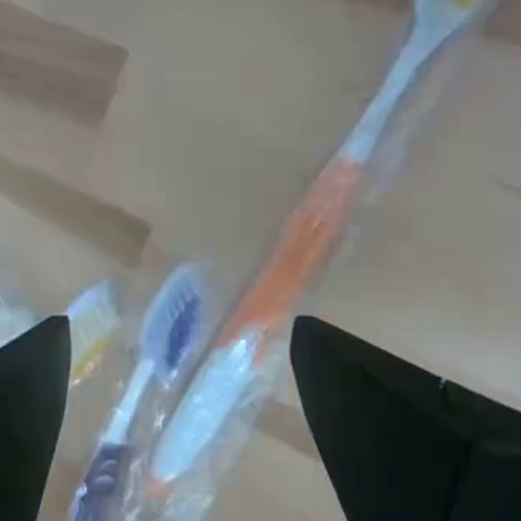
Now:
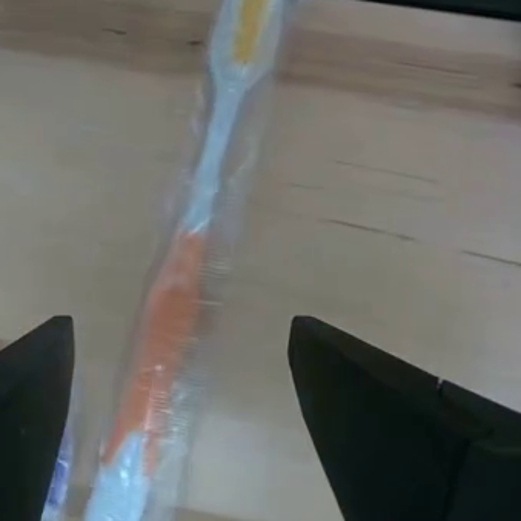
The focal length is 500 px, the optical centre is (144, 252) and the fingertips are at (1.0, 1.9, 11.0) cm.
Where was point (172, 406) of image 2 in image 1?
[291, 312]
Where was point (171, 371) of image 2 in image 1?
[299, 282]
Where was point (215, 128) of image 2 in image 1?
[402, 67]
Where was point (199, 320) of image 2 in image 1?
[334, 242]
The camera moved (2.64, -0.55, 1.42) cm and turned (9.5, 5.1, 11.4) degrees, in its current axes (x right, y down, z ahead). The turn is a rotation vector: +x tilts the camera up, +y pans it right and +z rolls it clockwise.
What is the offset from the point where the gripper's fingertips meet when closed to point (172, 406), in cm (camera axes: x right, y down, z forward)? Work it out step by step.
Same point in image 1: (291, 312)
Lens distortion: small
With the camera's turn undone = (291, 312) rotated by (-9.5, -5.1, -11.4) degrees = (265, 369)
Disparity in x = 265 - 172 = 93 px
Pixels from centre = 265 - 144 = 121 px
Depth = (focal length * move right - pixels from centre * move ahead) / disparity = (500 * 2.64 - 121 * 1.42) / 93 = (1320 - 171.82) / 93 = 1148.18 / 93 = 12.3 cm
Right of the camera = (x - centre x) * depth / focal length = (172 - 144) * 12.3 / 500 = 0.7 cm
Down from the camera = (y - centre y) * depth / focal length = (406 - 252) * 12.3 / 500 = 3.8 cm
Offset = (right, down, depth) - fingertips = (0.7, 3.8, 12.3) - (1.0, 1.9, 11.0) = (-0.3, 1.9, 1.3) cm
Would the fingertips close on that exact spot? no
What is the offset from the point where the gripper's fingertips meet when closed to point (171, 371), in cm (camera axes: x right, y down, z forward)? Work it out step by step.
Same point in image 1: (299, 282)
Lens distortion: small
With the camera's turn undone = (299, 282) rotated by (-9.5, -5.1, -11.4) degrees = (265, 337)
Disparity in x = 265 - 171 = 94 px
Pixels from centre = 265 - 144 = 121 px
Depth = (focal length * move right - pixels from centre * move ahead) / disparity = (500 * 2.64 - 121 * 1.42) / 94 = (1320 - 171.82) / 94 = 1148.18 / 94 = 12.2 cm
Right of the camera = (x - centre x) * depth / focal length = (171 - 144) * 12.2 / 500 = 0.7 cm
Down from the camera = (y - centre y) * depth / focal length = (371 - 252) * 12.2 / 500 = 2.9 cm
Offset = (right, down, depth) - fingertips = (0.7, 2.9, 12.2) - (1.0, 1.9, 11.0) = (-0.3, 1.0, 1.2) cm
Would the fingertips close on that exact spot? maybe
